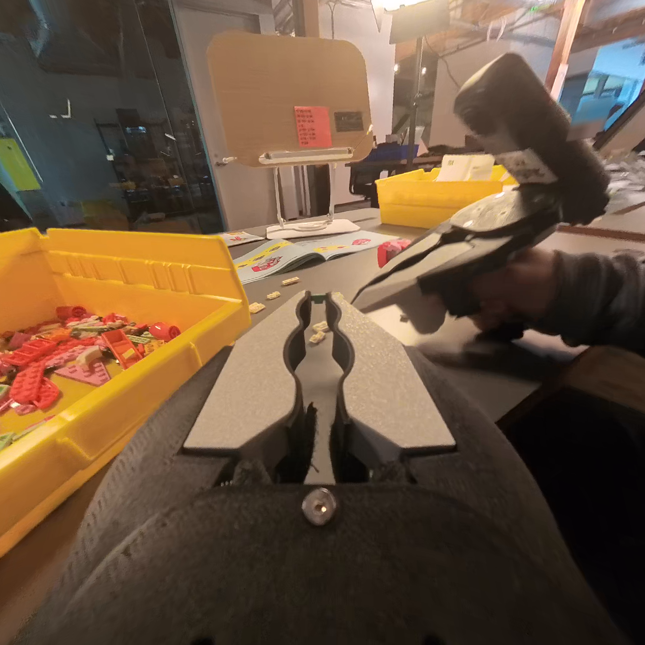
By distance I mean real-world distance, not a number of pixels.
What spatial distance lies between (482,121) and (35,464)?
0.30 metres

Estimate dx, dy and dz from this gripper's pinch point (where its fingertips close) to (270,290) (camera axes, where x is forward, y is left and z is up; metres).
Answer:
(0.220, 0.071, 0.028)

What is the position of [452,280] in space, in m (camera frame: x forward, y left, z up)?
(0.182, -0.087, 0.029)

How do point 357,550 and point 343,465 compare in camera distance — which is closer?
point 357,550

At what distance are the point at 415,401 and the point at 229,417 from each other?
0.05 meters

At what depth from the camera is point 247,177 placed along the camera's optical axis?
12.823ft

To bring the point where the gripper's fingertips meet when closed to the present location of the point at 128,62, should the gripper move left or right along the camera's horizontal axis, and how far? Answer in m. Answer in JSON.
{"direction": "left", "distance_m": 2.298}

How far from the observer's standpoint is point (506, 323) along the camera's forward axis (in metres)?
0.23

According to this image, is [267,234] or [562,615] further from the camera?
[267,234]

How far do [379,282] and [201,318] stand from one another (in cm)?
16.5

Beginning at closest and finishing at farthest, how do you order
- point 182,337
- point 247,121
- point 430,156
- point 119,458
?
point 119,458
point 182,337
point 247,121
point 430,156

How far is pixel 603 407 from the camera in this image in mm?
278

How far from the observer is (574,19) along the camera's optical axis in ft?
13.49

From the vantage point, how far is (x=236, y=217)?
13.212 feet

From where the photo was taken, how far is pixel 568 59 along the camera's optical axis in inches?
183.53

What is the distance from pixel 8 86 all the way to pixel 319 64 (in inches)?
186.90

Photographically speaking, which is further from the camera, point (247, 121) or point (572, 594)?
point (247, 121)

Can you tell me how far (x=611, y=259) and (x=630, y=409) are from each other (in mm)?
193

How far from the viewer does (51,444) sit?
119 millimetres

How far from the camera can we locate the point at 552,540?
4.9 centimetres

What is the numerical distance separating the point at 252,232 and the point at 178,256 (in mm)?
519

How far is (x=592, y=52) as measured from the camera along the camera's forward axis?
4.42 metres

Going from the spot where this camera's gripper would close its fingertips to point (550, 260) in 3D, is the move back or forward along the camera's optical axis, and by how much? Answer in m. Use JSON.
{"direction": "forward", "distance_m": 0.038}

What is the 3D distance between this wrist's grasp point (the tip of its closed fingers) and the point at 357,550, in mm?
120

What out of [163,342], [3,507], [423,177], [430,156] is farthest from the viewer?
[430,156]

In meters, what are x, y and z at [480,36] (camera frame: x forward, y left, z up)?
(4.792, -2.793, 5.072)

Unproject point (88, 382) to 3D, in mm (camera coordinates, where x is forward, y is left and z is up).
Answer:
(218, 188, -49)
